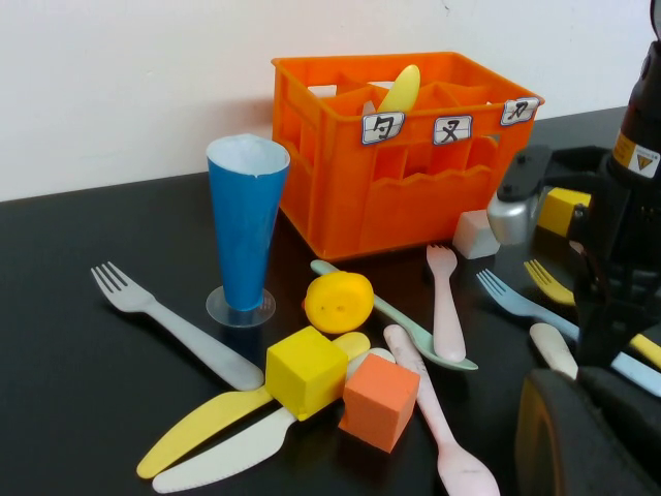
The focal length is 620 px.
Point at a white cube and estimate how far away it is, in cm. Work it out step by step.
Location: (473, 240)
Edge pixels: (463, 213), (481, 256)
Apparent span = sqrt((481 - 463)^2 + (256 - 213)^2) = 47 px
Physical span: about 4.2 cm
Distance = focal length * physical span / apparent span = 620 * 4.2 / 47 = 55.4 cm
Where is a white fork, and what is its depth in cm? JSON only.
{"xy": [129, 299], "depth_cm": 45.3}
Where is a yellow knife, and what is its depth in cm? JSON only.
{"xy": [228, 407], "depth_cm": 38.2}
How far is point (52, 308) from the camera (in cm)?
44.8
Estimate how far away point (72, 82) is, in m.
0.527
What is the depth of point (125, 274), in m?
0.488
